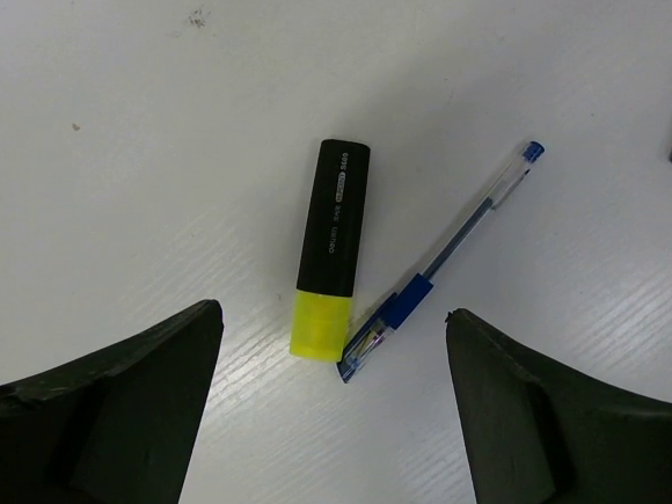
Input: In terms of depth, which comes first from the camera: the surface at column 533, row 429 or the surface at column 616, row 74?
Output: The surface at column 533, row 429
Input: What distance separates the surface at column 31, row 234 from the camera, in centimetres? Round it.
Output: 24 centimetres
Input: The surface at column 14, row 289 is it farther from camera than the surface at column 126, row 453? Write 1 for yes and 0 for no.
Output: 1
Input: Distance between the surface at column 616, row 74 and the surface at column 304, row 139 please
[centimetres] Round it.
Output: 16 centimetres
